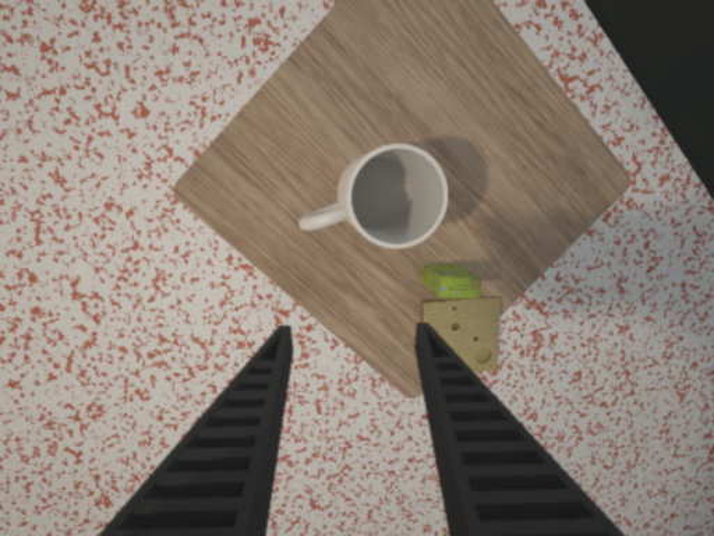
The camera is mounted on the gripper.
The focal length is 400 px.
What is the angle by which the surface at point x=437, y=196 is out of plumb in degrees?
1
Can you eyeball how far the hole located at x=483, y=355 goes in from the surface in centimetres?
0.6
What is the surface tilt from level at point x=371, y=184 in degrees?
0
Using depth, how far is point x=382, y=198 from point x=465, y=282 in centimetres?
10.5
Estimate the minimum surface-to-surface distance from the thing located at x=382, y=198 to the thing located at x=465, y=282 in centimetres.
4.5
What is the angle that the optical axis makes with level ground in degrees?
77
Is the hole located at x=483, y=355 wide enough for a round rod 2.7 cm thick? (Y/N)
N
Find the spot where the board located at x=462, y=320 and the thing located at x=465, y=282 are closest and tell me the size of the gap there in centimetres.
1.6
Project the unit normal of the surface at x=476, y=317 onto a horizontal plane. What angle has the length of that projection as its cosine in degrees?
90
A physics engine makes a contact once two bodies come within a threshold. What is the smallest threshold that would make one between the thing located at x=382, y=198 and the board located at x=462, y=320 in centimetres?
7.7
